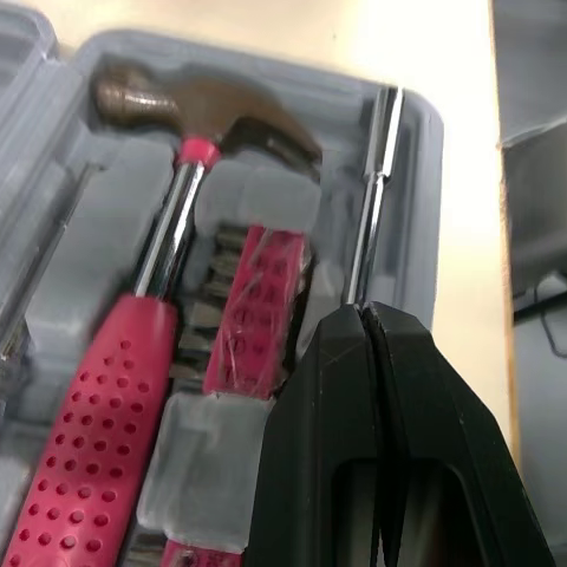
Prompt: Give an estimate of the overall length of the pink bit rack located at (x=255, y=307). [millimeters] Format: JSON
Response: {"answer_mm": 44}

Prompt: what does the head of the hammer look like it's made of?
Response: metal

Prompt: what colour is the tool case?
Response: grey

Prompt: Which is the closer of the two, the chrome bar located at (x=373, y=190) or the pink bit rack located at (x=255, y=307)? Format: JSON
Response: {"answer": "pink bit rack"}

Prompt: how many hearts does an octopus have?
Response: three

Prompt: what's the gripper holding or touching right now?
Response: its closed tips are at the end of a shiny metal rod in the case.

Prompt: Hey, how wide's the pink bit rack located at (x=255, y=307)? [millimeters] Format: JSON
Response: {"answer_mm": 17}

